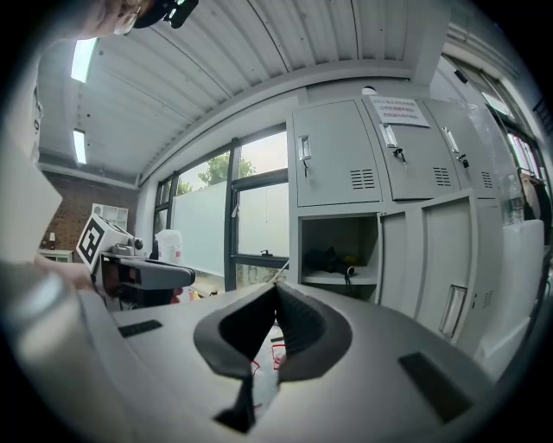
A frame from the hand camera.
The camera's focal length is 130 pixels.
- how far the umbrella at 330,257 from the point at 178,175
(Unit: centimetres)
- It's about 311 cm.
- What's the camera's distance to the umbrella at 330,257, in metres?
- About 0.48 m.
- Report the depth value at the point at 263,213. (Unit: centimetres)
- Close to 130 cm.
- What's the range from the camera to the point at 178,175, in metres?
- Roughly 2.30 m.
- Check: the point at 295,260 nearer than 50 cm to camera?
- Yes.
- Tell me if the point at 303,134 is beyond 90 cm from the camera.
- No.
